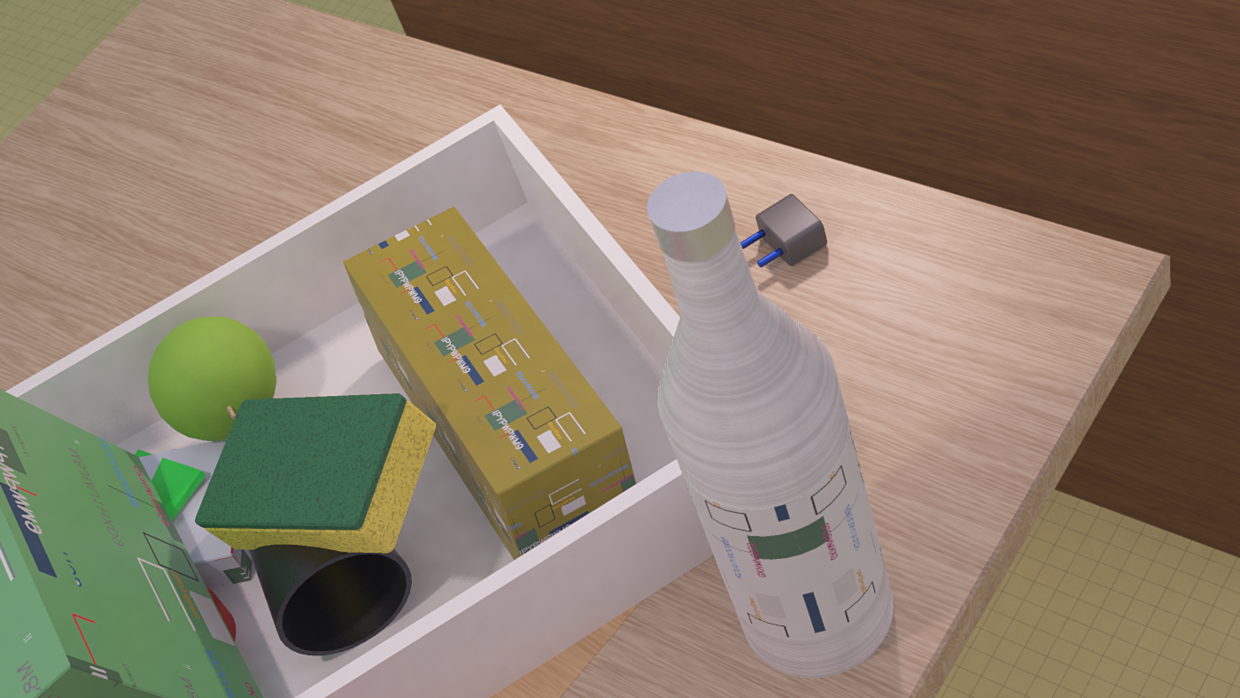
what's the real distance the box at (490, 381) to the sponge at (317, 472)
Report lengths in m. That's roughly 0.102 metres.
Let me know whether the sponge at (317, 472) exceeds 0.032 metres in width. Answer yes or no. Yes
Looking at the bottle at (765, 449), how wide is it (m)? 0.073 metres or so.
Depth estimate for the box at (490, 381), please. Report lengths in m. Somewhere near 0.926 metres.
